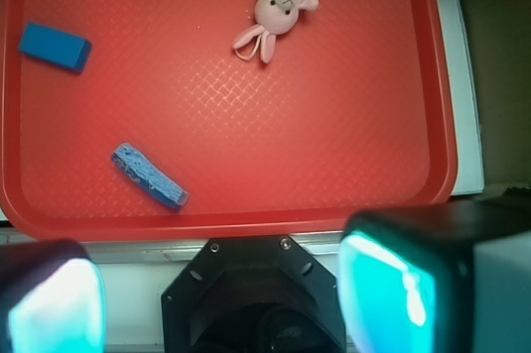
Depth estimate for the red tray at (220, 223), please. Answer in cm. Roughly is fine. About 28 cm.
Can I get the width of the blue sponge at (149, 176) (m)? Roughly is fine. About 0.02 m.
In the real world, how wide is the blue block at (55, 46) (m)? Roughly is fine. About 0.03 m.
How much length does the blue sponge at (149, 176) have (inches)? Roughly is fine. About 3 in.
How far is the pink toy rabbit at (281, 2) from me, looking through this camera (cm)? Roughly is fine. About 27 cm.
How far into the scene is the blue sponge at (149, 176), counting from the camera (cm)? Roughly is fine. About 26 cm.
